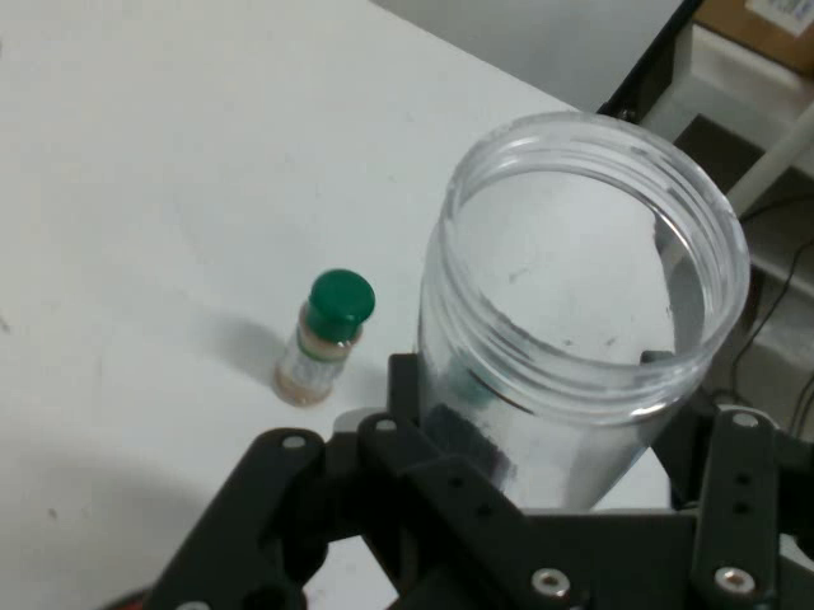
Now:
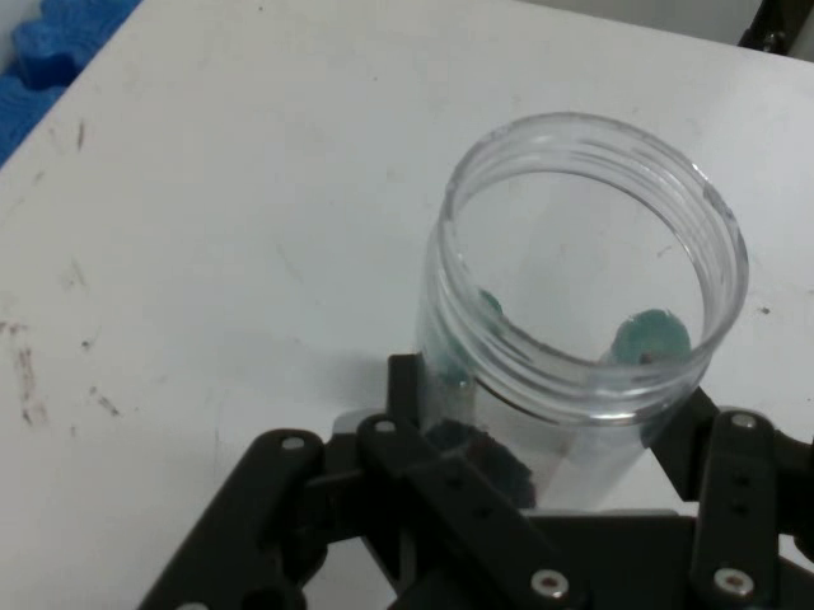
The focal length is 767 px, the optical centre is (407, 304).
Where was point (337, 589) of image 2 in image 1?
[192, 509]
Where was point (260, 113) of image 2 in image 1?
[177, 77]
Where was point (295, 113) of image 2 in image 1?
[211, 86]
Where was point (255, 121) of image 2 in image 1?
[172, 83]
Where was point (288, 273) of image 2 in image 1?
[184, 232]
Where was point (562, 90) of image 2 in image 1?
[449, 123]
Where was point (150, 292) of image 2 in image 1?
[51, 223]
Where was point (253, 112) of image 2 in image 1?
[171, 75]
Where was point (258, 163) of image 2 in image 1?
[170, 124]
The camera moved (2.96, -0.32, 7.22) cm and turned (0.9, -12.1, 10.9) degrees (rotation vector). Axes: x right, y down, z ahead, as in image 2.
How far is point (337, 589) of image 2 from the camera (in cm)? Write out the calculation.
Match in image 1: (192, 509)
Lens distortion: small
Corrected for the turn = (192, 509) rotated by (-0.9, 12.1, -10.9) degrees = (400, 536)
Disparity in x = 400 − 337 = 63 px
Pixels from centre = 400 − 407 = -7 px
Depth = (focal length × move right − pixels from centre × move ahead) / disparity = (767 × 2.96 − (-7) × 7.22) / 63 = (2270.32 − (-50.54)) / 63 = 2320.86 / 63 = 36.8 cm
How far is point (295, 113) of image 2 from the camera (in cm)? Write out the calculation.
Match in image 1: (211, 86)
Lens distortion: small
Corrected for the turn = (211, 86) rotated by (-0.9, 12.1, -10.9) degrees = (342, 131)
Disparity in x = 342 − 295 = 47 px
Pixels from centre = 342 − 407 = -65 px
Depth = (focal length × move right − pixels from centre × move ahead) / disparity = (767 × 2.96 − (-65) × 7.22) / 47 = (2270.32 − (-469.3)) / 47 = 2739.62 / 47 = 58.3 cm
